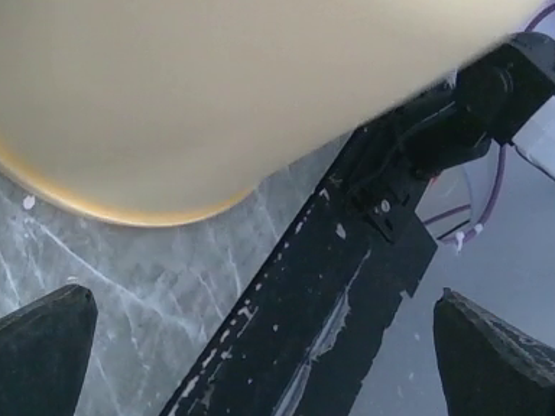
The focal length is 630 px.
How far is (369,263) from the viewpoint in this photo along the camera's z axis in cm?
49.0

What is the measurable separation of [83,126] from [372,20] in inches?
5.63

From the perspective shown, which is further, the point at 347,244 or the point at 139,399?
the point at 347,244

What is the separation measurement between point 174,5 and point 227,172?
111mm

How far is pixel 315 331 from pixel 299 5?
28.1cm

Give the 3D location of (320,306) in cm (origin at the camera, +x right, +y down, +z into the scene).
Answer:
(3.1, 7.1, 44.7)

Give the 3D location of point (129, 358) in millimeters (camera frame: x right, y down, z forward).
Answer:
(-83, 85, 351)

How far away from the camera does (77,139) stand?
11.53 inches

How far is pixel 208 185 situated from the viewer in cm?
33.1

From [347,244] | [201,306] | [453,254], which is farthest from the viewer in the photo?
[453,254]

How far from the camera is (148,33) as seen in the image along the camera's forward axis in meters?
0.230

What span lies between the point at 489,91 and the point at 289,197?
0.162 m

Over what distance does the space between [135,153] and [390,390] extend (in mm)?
287

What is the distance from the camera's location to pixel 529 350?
10.0 centimetres

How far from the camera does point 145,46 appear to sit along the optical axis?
0.235 m

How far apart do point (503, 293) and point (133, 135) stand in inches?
17.92

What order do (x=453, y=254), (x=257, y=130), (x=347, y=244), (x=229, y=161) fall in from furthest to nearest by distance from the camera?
(x=453, y=254)
(x=347, y=244)
(x=229, y=161)
(x=257, y=130)

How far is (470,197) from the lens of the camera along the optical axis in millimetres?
611

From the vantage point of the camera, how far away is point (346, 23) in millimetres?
209

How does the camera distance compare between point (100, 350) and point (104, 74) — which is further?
point (100, 350)

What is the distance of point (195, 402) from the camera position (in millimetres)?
369

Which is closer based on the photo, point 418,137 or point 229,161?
point 229,161

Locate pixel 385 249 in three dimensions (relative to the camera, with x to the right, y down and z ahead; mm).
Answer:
(88, 34, 505)
